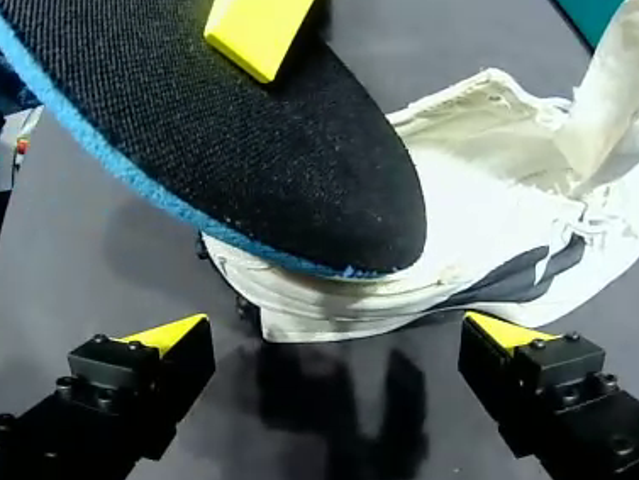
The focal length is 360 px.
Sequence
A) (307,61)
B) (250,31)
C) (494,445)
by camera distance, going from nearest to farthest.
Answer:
(250,31) < (307,61) < (494,445)

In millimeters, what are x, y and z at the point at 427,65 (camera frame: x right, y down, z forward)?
(92, -147, 269)

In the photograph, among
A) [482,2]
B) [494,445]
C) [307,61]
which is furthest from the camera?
[482,2]

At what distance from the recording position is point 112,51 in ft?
0.142

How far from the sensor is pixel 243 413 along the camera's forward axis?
0.603 ft

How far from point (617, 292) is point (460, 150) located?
0.569 feet

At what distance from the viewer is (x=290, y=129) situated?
8.0 centimetres

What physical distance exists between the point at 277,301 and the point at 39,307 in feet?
0.670

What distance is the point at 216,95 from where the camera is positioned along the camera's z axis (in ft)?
0.204

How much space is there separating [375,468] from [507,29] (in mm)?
399

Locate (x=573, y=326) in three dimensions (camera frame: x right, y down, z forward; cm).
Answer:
(16.4, 6.3, 18.8)

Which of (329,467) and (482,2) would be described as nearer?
(329,467)

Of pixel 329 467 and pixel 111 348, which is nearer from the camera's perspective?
pixel 111 348

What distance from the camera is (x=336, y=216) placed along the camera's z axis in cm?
8.5

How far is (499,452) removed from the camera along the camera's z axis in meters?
0.166

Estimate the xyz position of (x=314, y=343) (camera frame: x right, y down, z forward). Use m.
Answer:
(-0.003, 0.058, 0.197)

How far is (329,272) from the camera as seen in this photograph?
7.9 cm

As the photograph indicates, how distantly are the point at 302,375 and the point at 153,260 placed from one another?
11.8cm

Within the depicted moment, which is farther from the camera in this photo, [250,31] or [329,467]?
[329,467]

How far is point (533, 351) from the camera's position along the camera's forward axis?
69 mm

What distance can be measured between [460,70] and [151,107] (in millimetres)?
291

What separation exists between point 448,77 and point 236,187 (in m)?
0.267

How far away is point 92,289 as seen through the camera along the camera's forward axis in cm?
21.2
